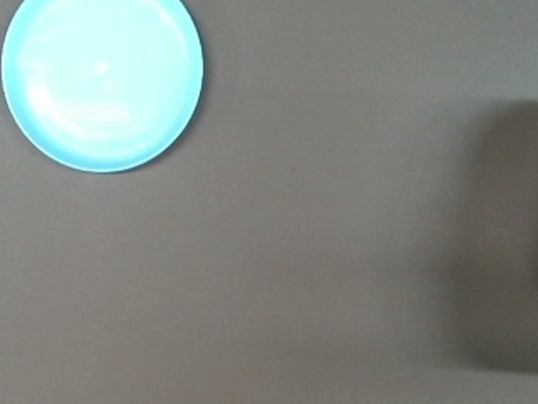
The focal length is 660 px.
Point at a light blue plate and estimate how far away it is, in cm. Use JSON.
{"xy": [100, 53], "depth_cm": 60.4}
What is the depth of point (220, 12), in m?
0.60
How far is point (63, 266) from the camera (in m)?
0.64
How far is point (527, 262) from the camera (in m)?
0.62
